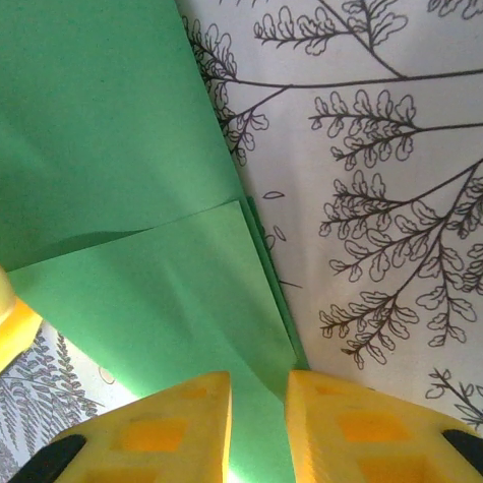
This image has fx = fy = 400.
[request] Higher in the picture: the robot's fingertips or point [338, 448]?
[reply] the robot's fingertips
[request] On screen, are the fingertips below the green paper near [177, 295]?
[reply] yes
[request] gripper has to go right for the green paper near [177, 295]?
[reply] no
